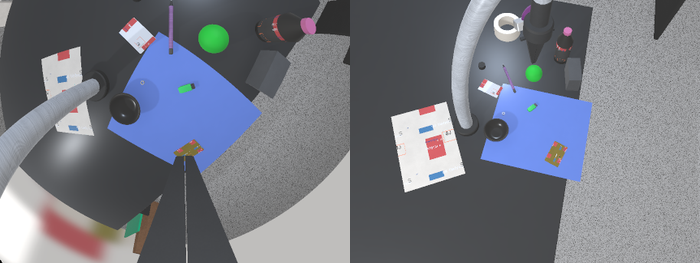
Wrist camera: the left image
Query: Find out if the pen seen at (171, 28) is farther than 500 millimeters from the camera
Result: nope
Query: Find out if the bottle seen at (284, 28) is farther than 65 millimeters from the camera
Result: yep
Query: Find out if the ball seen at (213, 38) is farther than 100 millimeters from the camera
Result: yep
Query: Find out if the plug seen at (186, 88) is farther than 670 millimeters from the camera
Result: nope
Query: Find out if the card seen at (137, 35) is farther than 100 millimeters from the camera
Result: yep
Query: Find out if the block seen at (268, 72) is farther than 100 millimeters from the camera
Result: yep
